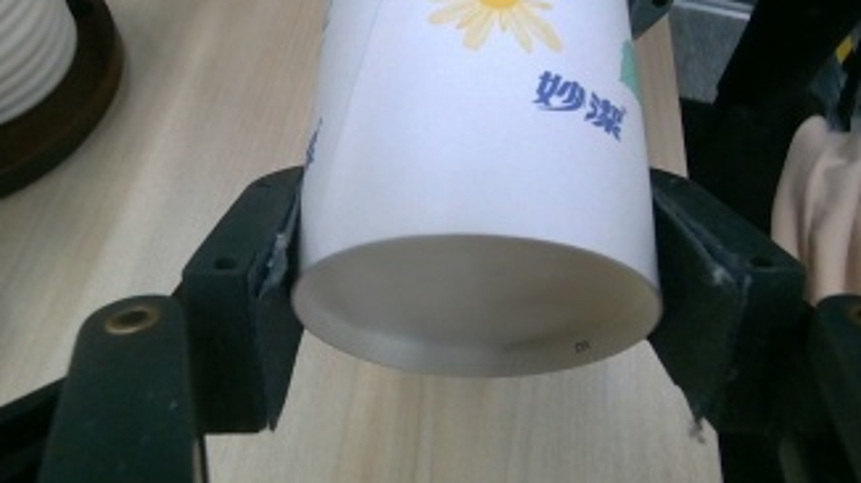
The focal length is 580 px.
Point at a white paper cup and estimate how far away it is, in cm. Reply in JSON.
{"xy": [479, 259], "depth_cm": 6.5}
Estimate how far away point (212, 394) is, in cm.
6.8
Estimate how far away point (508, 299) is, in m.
0.07
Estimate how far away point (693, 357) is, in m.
0.07
